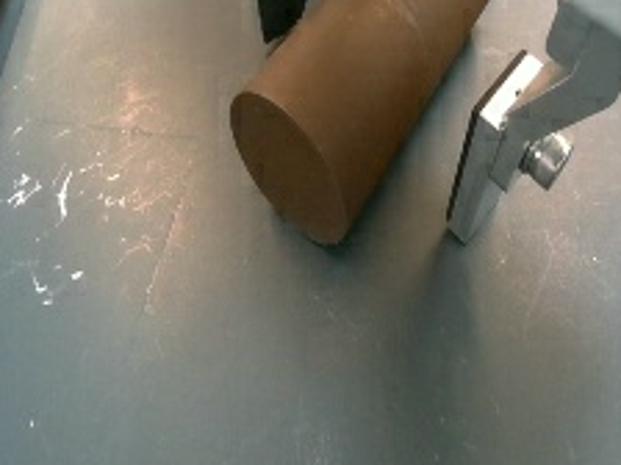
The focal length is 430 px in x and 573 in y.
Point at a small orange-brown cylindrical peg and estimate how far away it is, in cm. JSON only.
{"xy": [322, 120], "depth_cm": 10.2}
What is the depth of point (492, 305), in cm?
11.9
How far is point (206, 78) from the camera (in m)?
0.164
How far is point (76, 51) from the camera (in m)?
0.174
